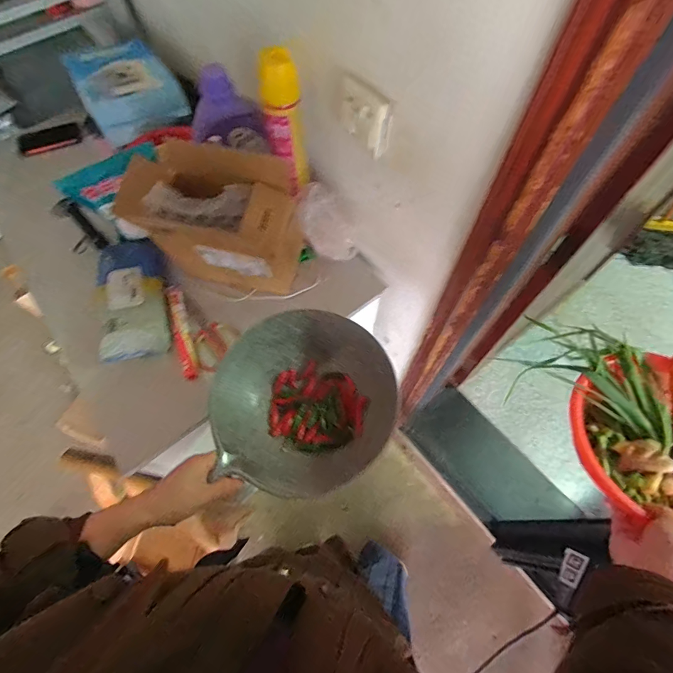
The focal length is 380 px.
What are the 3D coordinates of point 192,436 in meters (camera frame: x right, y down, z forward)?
(-0.264, 0.182, 0.690)

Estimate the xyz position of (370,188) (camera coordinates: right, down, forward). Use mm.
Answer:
(61, -262, 668)

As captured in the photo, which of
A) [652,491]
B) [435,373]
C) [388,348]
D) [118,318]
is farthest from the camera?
[388,348]

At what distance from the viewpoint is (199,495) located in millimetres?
443

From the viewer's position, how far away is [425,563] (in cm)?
125.2

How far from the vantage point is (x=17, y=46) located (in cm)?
93.4

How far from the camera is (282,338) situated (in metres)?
0.55

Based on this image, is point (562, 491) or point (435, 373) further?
point (562, 491)

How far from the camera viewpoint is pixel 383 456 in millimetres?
1380

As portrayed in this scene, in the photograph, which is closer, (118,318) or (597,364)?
(597,364)

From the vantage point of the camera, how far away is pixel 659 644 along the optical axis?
0.33 meters

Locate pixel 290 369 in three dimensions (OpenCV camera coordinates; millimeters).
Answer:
(-67, 48, 553)

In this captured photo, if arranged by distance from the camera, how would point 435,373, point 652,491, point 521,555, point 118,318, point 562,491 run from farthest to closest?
point 562,491, point 521,555, point 435,373, point 118,318, point 652,491

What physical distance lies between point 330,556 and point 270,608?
0.23 metres

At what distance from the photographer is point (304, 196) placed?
711 mm

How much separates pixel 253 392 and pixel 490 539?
1.10 metres

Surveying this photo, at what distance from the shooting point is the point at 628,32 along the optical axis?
0.28 m

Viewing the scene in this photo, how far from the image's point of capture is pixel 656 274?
169.9 cm

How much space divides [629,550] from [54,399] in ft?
5.54

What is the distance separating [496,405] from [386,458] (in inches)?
18.40

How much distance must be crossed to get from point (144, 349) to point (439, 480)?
3.574ft

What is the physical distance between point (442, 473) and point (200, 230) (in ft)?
3.80

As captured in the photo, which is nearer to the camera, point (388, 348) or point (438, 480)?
point (388, 348)
